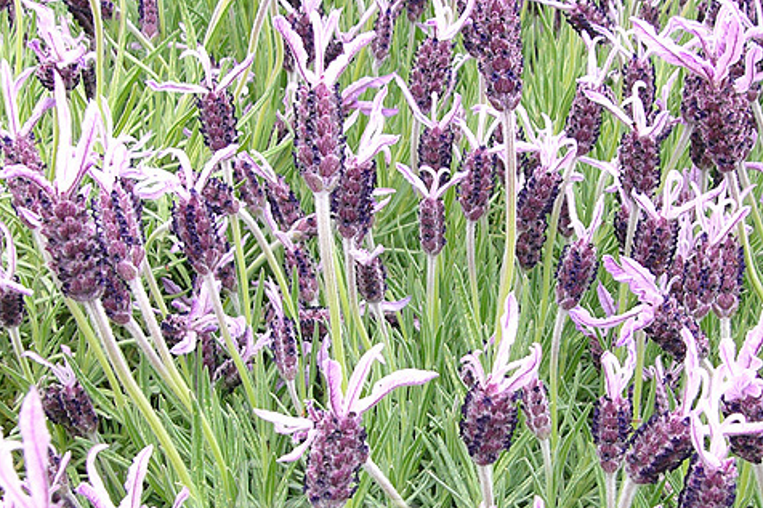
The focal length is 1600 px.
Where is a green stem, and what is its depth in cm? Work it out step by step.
Location: (508, 215)
Edges: (496, 346), (512, 109)
Span in the image = √((512 − 496)² + (346 − 109)²) = 238 px
Physical span ≈ 7.3 cm
Depth = focal length × physical span ÷ span in the image = 1600 × 7.3 ÷ 238 = 49.1 cm
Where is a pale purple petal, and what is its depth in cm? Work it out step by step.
Location: (393, 385)
Edges: (351, 411), (431, 370)
Span in the image = √((431 − 351)² + (411 − 370)²) = 90 px
Physical span ≈ 2.1 cm
Depth = focal length × physical span ÷ span in the image = 1600 × 2.1 ÷ 90 = 37.3 cm
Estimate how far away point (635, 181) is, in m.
0.505
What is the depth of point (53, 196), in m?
0.395
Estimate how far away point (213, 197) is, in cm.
49.3
